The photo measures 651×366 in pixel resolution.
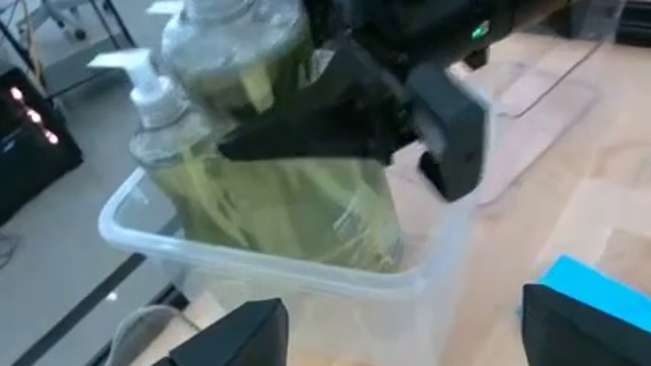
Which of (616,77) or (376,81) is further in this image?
(616,77)

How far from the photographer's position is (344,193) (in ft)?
1.154

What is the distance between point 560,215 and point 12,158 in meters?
2.329

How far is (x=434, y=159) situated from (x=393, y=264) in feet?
0.833

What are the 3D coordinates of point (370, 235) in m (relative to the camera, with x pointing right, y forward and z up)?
(0.035, 0.398, -0.040)

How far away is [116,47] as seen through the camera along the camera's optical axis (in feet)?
9.835

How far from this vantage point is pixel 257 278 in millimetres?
306

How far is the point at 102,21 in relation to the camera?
11.067 ft

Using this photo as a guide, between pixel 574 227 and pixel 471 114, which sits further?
pixel 574 227

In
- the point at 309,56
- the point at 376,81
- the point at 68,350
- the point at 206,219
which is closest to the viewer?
the point at 376,81

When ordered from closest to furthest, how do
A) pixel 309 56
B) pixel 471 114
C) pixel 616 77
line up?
pixel 471 114
pixel 309 56
pixel 616 77

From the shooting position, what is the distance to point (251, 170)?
0.994 ft

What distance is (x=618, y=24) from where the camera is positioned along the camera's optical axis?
2.043 feet

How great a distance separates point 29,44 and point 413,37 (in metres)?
3.457

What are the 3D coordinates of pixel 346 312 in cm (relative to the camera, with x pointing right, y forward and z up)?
(1.4, 33.7, -8.5)

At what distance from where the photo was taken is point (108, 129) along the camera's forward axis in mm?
2587

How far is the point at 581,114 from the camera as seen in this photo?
0.546 meters

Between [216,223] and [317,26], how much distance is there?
16.3 cm

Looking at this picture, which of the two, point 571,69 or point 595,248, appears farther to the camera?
point 571,69

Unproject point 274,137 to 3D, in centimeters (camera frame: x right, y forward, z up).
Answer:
(-2.3, 23.9, 2.0)

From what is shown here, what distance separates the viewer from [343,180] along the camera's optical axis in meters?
0.344

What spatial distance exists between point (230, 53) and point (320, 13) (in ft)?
0.207

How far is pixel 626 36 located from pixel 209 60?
0.575 meters
